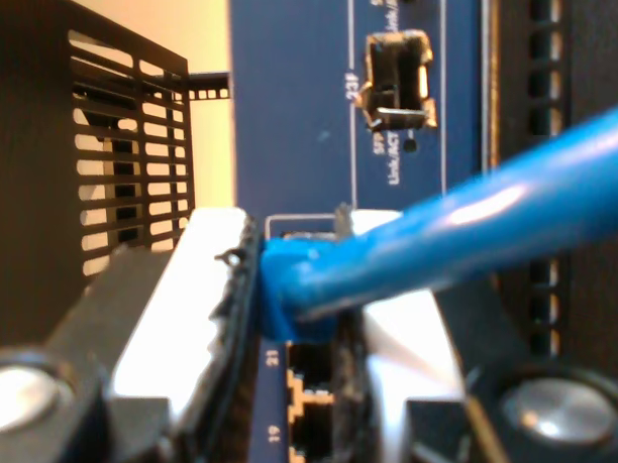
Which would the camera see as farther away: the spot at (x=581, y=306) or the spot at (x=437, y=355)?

The spot at (x=581, y=306).

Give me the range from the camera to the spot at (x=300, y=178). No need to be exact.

Around 11 centimeters.

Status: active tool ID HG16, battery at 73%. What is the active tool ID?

HG16

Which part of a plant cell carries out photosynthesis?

The chloroplast

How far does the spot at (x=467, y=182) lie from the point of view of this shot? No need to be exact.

Around 10 centimeters.

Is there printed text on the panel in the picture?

Yes, there is white printed text on the panel.

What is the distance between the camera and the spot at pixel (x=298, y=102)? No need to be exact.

Around 11 centimeters.

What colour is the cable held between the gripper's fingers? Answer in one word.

Blue

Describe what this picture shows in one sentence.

A gripper holds a thick blue cable in front of a blue panel with metal ports, with a black slotted frame on the left.

